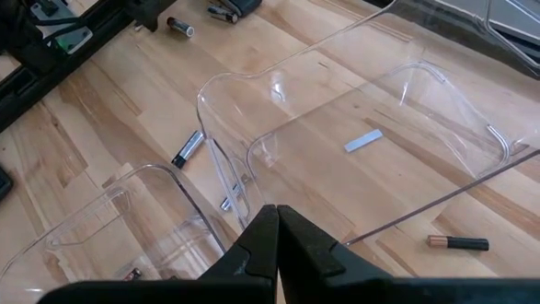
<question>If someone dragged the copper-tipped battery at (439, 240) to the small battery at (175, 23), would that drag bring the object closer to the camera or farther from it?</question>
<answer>farther</answer>
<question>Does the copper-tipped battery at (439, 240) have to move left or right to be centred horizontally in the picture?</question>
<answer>left</answer>
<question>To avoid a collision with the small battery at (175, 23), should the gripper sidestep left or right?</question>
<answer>right</answer>
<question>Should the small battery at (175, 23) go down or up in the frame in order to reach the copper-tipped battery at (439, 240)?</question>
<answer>down</answer>
